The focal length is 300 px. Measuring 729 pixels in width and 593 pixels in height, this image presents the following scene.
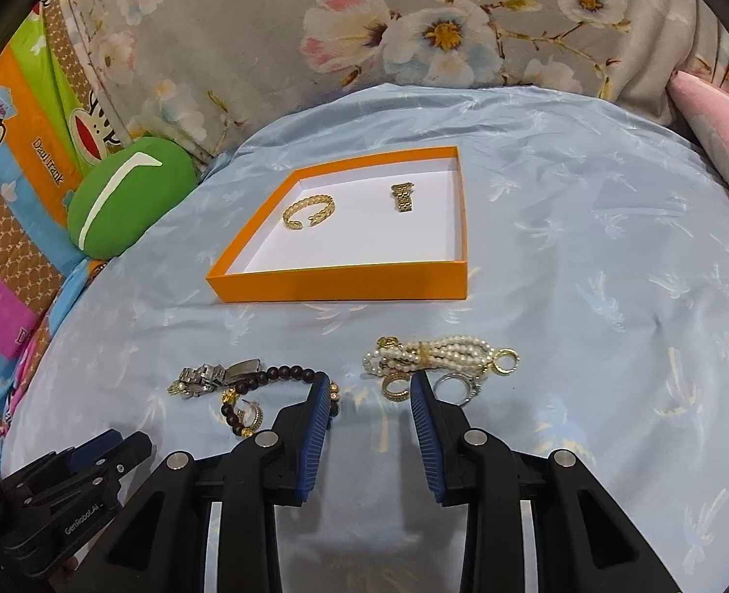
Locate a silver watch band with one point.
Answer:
[218, 373]

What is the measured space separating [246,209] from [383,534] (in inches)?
16.39

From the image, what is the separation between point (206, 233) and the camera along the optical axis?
0.389 m

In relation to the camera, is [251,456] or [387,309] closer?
[251,456]

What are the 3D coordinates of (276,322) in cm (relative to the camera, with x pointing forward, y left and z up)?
(21.3, 6.4, -1.8)

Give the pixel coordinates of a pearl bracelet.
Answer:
[443, 356]

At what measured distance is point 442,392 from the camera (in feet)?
0.476

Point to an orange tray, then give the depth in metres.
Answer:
[340, 283], 0.199 metres

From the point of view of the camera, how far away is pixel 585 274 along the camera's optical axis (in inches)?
6.62

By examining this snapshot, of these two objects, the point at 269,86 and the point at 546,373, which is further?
the point at 269,86

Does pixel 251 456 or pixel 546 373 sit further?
pixel 546 373

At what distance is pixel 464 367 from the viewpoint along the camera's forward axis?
0.149 m

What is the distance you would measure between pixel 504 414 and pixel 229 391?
0.517ft

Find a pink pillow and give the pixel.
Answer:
(720, 131)

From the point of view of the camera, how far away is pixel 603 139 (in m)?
0.306

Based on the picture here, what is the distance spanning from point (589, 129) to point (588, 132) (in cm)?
1.1

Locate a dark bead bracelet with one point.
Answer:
(272, 392)

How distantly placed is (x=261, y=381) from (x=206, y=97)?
2.116 feet

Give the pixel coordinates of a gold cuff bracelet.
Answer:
[308,211]

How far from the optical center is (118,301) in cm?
34.0

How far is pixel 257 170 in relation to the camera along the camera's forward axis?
503 mm

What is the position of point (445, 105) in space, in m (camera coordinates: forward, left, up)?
(0.405, -0.128, 0.309)

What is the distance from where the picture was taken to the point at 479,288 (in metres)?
0.188
